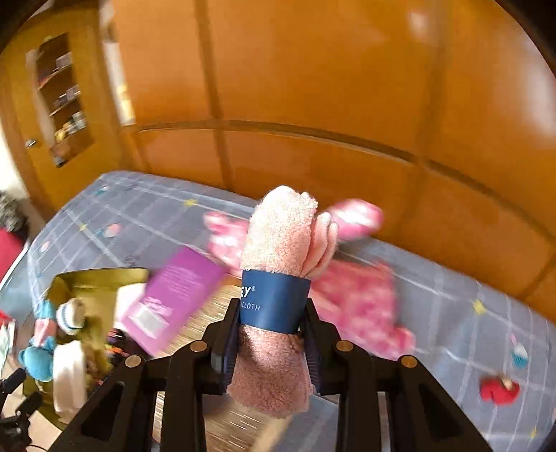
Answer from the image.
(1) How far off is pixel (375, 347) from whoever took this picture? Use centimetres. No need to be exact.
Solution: 18 cm
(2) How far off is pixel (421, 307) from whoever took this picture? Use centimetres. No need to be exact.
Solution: 27 cm
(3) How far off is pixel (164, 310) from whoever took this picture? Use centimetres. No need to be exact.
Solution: 18 cm
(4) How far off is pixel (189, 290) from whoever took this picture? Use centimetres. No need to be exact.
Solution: 20 cm
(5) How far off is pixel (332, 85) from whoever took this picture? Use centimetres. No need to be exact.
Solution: 27 cm
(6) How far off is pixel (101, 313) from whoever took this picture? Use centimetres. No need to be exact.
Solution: 26 cm
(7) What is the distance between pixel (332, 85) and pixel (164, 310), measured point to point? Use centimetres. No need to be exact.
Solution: 35 cm
